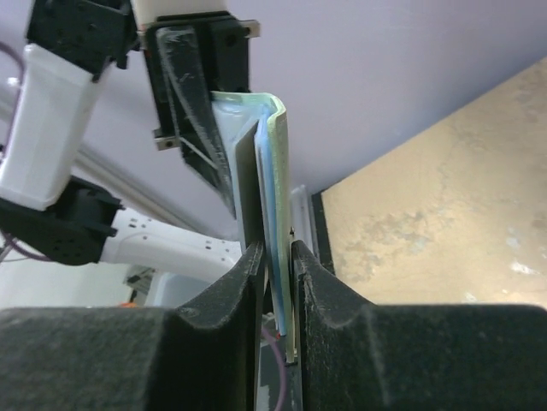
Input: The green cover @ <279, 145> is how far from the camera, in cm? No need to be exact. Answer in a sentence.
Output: The distance from the camera to the green cover @ <279, 145> is 13 centimeters.
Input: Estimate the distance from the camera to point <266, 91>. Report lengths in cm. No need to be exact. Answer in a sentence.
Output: Point <266, 91> appears at a camera distance of 63 centimeters.
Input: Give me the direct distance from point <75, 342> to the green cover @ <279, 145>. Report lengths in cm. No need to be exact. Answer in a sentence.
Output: A string stretched from point <75, 342> to the green cover @ <279, 145> would measure 10 centimeters.
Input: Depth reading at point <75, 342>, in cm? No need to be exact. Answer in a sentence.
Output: The camera is separated from point <75, 342> by 3 centimeters.
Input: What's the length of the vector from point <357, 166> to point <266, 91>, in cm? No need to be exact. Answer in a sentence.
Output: The distance from point <357, 166> to point <266, 91> is 26 centimeters.
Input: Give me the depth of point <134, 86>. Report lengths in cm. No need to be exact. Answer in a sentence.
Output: The estimated depth of point <134, 86> from the camera is 60 centimeters.
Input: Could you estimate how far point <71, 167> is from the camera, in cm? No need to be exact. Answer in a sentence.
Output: The camera's distance to point <71, 167> comes out to 36 centimeters.
